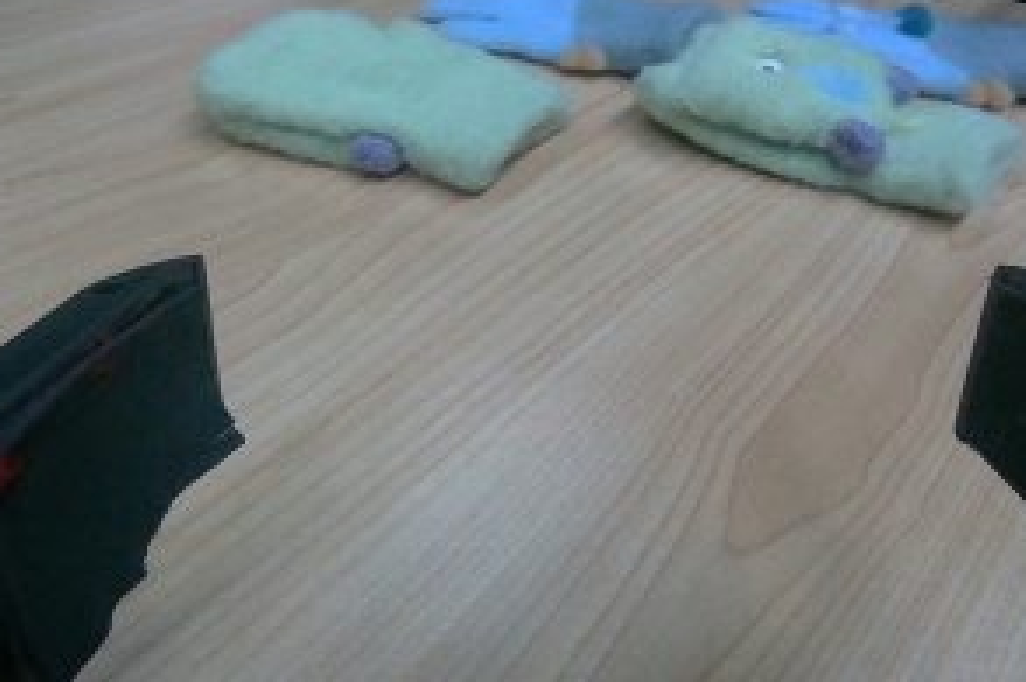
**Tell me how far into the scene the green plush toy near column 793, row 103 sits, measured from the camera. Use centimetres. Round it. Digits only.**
24

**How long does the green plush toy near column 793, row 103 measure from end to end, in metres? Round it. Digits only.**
0.11

